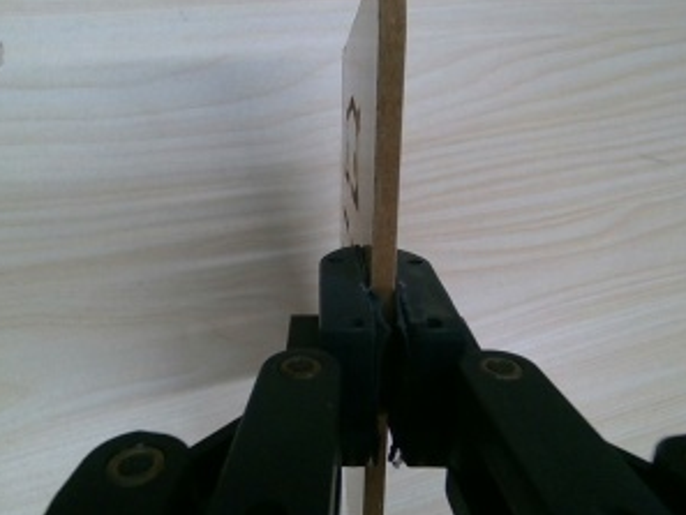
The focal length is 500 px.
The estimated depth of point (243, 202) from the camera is 9.5 in.
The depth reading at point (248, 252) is 9.5 in.
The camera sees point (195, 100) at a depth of 9.3 in.
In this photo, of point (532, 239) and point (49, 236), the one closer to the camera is point (49, 236).
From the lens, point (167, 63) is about 9.2 in away.
